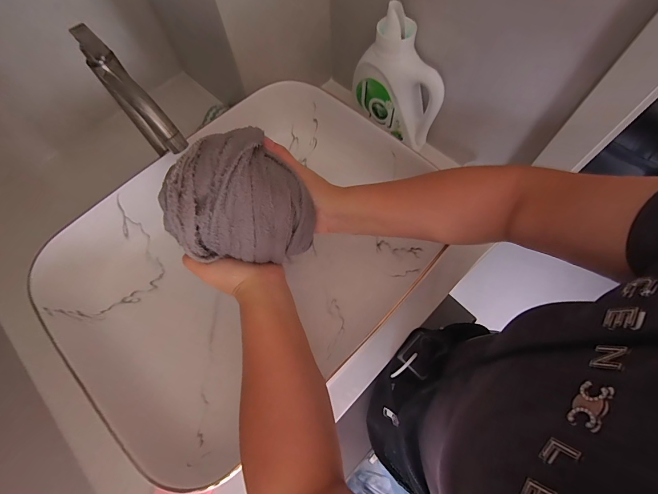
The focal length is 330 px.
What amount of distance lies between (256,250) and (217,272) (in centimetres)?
5.2

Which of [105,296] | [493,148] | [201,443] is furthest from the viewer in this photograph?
[493,148]

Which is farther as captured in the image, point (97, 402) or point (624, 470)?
point (97, 402)

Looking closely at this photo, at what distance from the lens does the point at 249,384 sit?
0.32 meters

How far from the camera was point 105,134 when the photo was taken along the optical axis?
2.222ft

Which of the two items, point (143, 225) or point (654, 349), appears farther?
point (143, 225)

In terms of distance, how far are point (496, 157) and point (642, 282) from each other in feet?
1.23

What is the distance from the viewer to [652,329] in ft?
0.67

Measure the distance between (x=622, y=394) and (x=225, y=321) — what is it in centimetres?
45.1

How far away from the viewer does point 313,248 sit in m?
0.55

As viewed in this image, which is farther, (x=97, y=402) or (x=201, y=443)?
(x=201, y=443)

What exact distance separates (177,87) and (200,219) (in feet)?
1.83

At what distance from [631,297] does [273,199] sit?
0.29 m

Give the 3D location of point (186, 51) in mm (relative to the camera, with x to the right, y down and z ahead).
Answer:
(-306, -420, 706)

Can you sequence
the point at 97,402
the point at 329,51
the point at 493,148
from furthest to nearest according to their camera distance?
the point at 329,51
the point at 493,148
the point at 97,402

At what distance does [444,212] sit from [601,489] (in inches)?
10.23

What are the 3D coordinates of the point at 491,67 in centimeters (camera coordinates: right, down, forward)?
(22.6, -25.0, 45.6)

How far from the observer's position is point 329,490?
0.26 meters

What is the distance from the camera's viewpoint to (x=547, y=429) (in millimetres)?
212

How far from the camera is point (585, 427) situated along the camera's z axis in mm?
196

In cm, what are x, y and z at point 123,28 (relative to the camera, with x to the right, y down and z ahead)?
(-38.7, -41.1, 61.9)

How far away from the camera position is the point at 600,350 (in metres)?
0.22

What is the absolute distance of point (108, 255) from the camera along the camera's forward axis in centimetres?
50.1
